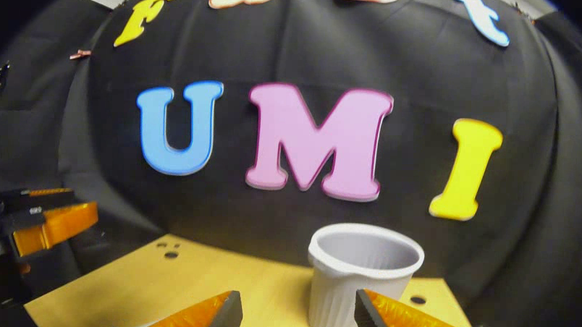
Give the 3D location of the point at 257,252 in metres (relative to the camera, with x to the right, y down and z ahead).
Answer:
(-0.110, 0.319, 0.685)

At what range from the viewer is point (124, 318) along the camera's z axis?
29.9 cm

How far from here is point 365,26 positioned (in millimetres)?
484

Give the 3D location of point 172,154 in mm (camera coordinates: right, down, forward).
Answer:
(-366, -42, 654)

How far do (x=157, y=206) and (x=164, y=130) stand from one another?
1.063ft

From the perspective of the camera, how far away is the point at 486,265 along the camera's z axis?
48.5 centimetres

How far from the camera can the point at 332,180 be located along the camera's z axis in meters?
0.58

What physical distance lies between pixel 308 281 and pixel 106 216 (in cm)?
84.2

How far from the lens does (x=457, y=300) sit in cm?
52.3

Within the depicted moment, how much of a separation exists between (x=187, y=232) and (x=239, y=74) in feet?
2.02

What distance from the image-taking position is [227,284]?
0.54 metres

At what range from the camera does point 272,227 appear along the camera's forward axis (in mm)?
651

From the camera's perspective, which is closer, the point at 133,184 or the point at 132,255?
the point at 132,255

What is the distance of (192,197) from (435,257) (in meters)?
0.80

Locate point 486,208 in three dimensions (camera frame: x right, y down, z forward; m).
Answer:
(0.570, 0.124, 0.484)

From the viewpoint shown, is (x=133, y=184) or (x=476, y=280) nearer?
(x=476, y=280)

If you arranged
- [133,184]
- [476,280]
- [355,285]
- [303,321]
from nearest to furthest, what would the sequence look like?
[355,285] < [303,321] < [476,280] < [133,184]

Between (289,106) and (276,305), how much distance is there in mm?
555

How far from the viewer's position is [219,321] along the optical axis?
0.09 m

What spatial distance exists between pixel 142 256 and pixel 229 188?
432 mm

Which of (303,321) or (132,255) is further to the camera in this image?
(132,255)

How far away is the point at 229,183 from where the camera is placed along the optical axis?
65.0cm

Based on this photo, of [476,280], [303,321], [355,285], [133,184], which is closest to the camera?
[355,285]
